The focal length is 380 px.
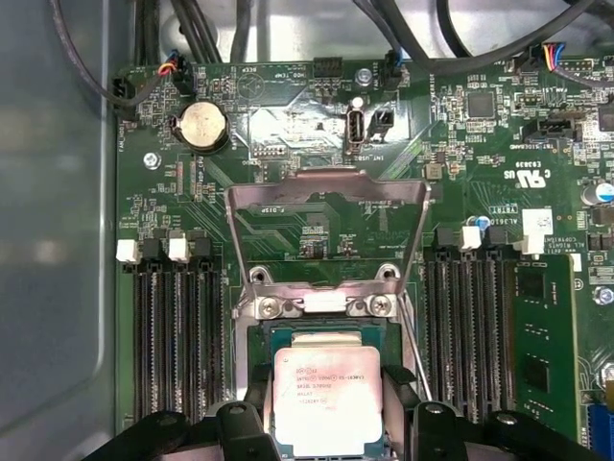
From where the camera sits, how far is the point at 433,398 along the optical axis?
0.524ft

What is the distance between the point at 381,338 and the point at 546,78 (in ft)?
0.451

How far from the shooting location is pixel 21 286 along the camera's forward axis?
0.115 meters

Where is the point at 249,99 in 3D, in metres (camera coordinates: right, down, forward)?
(-0.024, -0.060, 0.169)

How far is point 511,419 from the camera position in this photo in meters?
0.103

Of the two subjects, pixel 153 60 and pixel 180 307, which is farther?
pixel 153 60

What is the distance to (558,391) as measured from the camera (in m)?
0.134

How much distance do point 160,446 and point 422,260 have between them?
119mm

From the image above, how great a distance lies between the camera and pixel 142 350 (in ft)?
0.528

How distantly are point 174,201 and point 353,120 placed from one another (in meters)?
0.084

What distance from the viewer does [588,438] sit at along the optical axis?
0.159 meters

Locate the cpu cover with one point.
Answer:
(326, 179)

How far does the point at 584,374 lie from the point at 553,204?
0.074 meters

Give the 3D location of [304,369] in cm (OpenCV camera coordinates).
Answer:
(0.0, 5.4, 15.3)

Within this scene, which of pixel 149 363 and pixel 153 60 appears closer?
pixel 149 363

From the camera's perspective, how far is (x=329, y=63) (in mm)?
168

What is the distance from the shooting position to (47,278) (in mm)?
126
